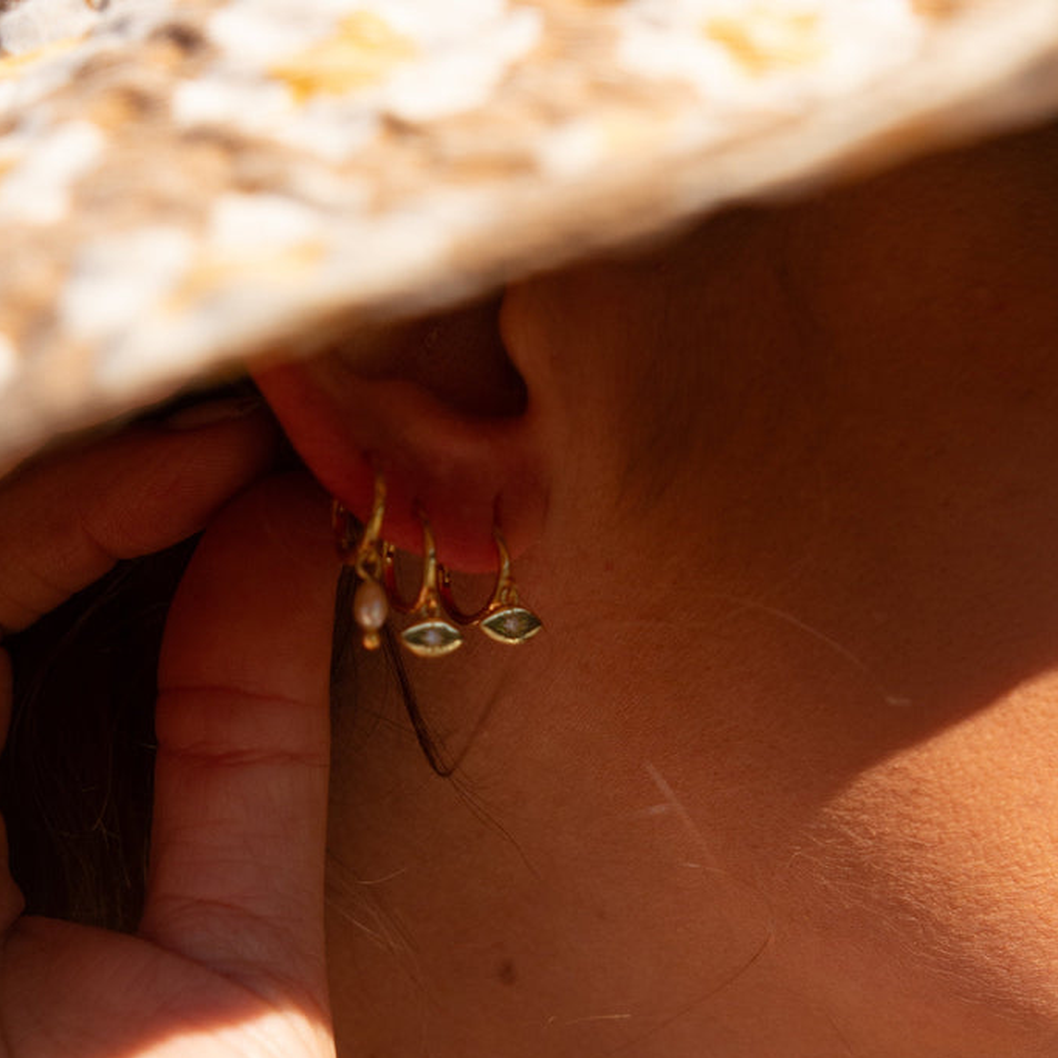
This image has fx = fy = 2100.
Which of the gold hoop earring located at (426, 604) and pixel (415, 208) is the camera farther from?
Answer:
the gold hoop earring located at (426, 604)
Which of pixel (987, 367) and pixel (274, 970) is the camera farther from?
Answer:
pixel (274, 970)
Which of pixel (17, 202) and the small gold earring located at (369, 566) is the camera farther from?
Answer:
the small gold earring located at (369, 566)
